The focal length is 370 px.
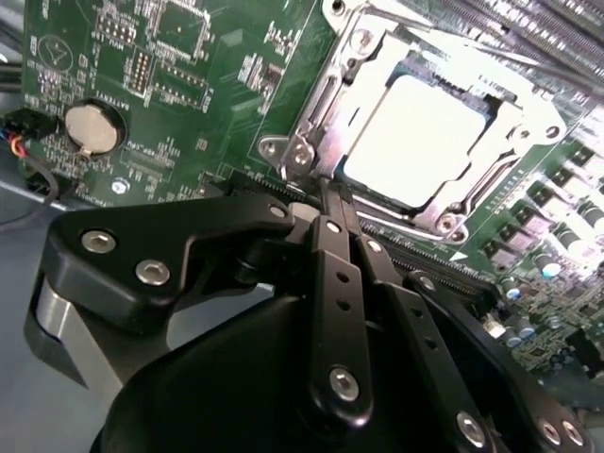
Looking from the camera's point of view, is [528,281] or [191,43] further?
[528,281]

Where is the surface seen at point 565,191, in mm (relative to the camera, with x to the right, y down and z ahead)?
(108, -14, 150)

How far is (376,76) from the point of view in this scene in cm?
12.7

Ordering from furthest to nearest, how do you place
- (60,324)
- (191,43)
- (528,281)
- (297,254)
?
(528,281), (191,43), (297,254), (60,324)

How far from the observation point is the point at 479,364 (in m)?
0.092

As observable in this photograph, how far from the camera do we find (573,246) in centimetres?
16.1

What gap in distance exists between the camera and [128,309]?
66 millimetres

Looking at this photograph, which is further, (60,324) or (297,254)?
(297,254)

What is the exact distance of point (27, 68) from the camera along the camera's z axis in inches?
5.46

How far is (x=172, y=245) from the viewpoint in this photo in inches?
3.14

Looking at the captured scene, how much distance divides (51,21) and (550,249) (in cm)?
22.4

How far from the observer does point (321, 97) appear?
5.27 inches

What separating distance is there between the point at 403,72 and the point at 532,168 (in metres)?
0.070

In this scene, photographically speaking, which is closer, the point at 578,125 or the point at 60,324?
the point at 60,324

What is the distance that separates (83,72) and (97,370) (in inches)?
4.72

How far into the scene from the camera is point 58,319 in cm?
7.0

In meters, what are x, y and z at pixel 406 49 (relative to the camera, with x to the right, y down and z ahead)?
(0.035, -0.058, 0.123)

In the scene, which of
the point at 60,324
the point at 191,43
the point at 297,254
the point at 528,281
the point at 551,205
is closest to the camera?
the point at 60,324

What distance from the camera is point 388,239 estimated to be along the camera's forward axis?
17.4 centimetres

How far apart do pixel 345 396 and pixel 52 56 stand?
0.503 ft

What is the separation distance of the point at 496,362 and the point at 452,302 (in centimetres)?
2.3

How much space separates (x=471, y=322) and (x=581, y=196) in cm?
9.4

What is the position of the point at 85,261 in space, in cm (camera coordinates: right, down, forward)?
(-3.9, 0.7, 6.6)
